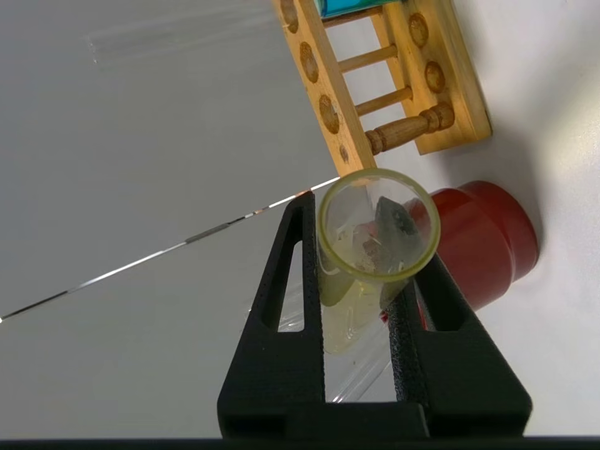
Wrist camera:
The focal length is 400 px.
From the camera, how far is point (226, 134)? Measure in metres.
0.411 meters
Camera-to-point (296, 148) range? Measure in metres.
0.431 meters
Is point (488, 50) less than 0.3 meters out from the lens? Yes or no?
Yes
Which has the larger depth value, point (219, 381) or point (505, 72)?
Point (219, 381)
